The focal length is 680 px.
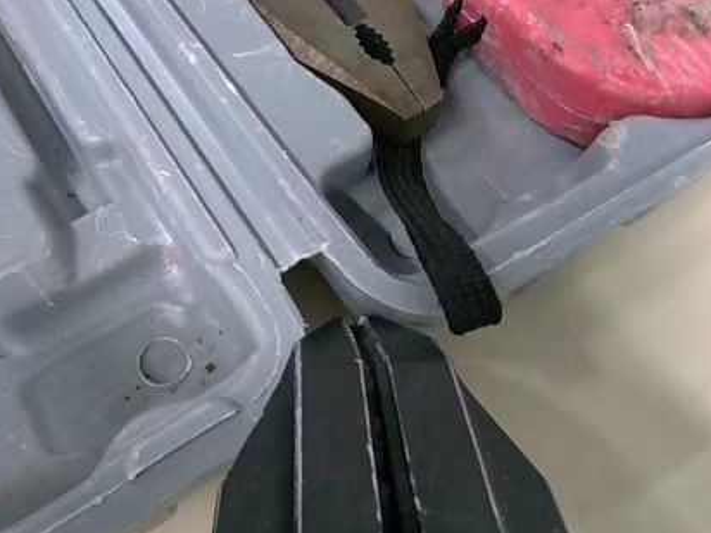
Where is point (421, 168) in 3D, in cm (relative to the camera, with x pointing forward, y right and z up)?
(12.1, 1.1, 1.7)

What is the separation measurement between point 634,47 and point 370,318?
0.068 metres

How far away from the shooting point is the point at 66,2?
0.379 ft

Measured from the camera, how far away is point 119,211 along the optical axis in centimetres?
10.5

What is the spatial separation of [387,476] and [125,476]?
34 mm

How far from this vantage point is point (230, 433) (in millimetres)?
84

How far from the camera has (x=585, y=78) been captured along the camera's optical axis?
11.9cm

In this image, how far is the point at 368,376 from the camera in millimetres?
86

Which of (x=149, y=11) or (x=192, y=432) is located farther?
(x=149, y=11)

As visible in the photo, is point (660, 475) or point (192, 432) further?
point (660, 475)

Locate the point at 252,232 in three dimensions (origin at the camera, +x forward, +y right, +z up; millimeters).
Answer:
(99, -15, 5)

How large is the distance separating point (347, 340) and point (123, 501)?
3.6 centimetres

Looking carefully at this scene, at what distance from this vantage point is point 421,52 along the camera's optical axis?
120 millimetres

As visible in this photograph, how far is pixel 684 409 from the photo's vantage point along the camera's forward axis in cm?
11.4

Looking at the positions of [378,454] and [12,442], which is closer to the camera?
[378,454]

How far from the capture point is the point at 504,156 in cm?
12.8

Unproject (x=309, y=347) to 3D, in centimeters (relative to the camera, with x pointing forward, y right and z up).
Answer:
(9.0, -0.6, -1.1)

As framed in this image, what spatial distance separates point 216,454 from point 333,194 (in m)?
0.048

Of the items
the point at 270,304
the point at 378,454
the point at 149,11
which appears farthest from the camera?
the point at 149,11

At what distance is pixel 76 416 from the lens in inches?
3.86

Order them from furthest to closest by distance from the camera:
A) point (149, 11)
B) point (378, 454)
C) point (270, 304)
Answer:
point (149, 11)
point (270, 304)
point (378, 454)

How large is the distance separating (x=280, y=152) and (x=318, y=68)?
22mm

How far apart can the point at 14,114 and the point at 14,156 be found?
0.016 metres
